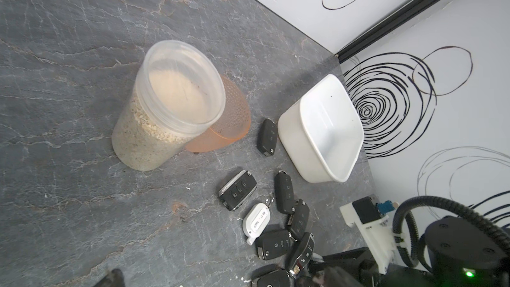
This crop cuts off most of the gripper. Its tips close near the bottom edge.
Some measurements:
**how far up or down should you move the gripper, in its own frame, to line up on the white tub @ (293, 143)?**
0.063 meters down

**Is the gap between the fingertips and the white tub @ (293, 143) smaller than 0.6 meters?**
yep

